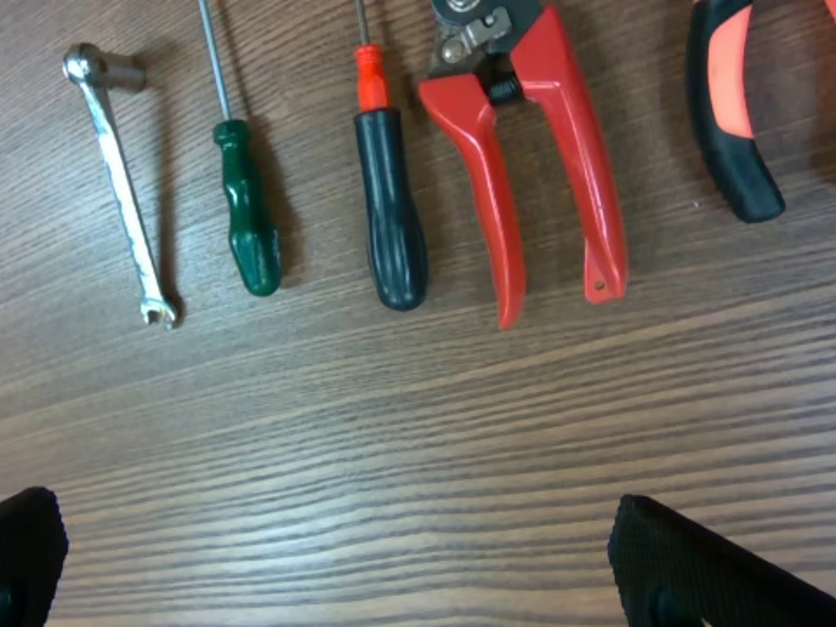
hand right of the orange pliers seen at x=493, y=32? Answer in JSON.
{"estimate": false}
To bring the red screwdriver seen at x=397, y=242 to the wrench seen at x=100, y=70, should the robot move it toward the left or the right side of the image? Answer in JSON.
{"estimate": "left"}
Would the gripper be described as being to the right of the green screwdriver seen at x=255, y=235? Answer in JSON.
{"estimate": true}
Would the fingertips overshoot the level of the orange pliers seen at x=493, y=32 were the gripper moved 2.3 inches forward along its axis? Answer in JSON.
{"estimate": false}
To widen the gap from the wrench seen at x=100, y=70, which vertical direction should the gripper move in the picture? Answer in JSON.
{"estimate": "down"}
